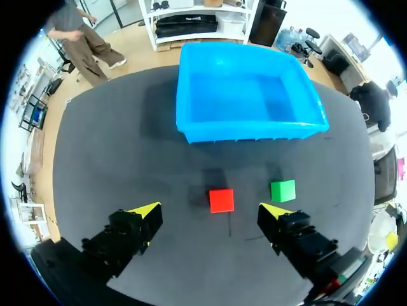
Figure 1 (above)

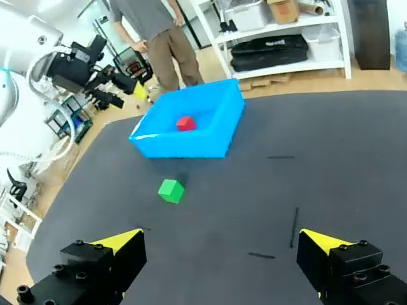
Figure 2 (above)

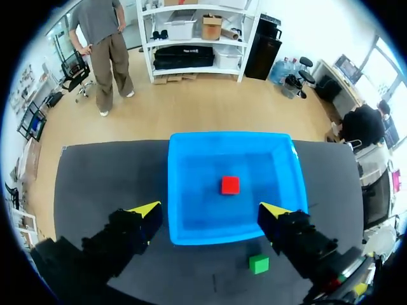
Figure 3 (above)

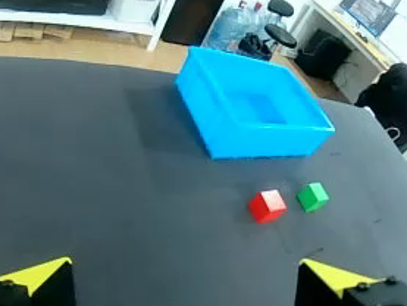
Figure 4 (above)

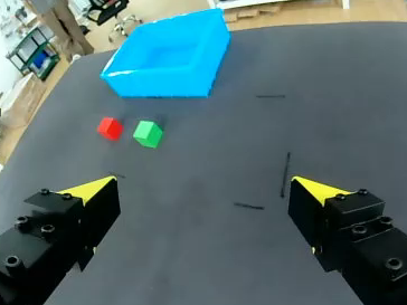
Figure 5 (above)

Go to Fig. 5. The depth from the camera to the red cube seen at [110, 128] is 40.9 centimetres.
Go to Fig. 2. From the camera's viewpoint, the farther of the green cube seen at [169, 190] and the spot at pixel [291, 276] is the green cube seen at [169, 190].
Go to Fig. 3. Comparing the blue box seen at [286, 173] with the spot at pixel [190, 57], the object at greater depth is the spot at pixel [190, 57].
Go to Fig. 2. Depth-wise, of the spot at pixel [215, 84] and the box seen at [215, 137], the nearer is the box seen at [215, 137].
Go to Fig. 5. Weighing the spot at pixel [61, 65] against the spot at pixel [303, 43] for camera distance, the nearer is the spot at pixel [303, 43].
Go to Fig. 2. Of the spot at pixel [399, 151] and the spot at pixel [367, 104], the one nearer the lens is the spot at pixel [399, 151].
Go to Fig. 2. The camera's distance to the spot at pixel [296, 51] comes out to 152.0 centimetres.
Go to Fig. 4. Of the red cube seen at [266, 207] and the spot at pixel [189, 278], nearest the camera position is the spot at pixel [189, 278].
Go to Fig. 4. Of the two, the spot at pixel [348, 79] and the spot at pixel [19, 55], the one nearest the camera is the spot at pixel [19, 55].
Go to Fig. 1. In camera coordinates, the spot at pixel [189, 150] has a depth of 20.3 centimetres.
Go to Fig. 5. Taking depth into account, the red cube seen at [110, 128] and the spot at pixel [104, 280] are 26.4 centimetres apart.
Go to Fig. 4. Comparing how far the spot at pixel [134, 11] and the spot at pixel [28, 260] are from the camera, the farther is the spot at pixel [134, 11].
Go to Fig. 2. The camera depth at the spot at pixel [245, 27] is 145.2 centimetres.
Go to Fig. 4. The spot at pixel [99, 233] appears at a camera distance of 27.4 centimetres.
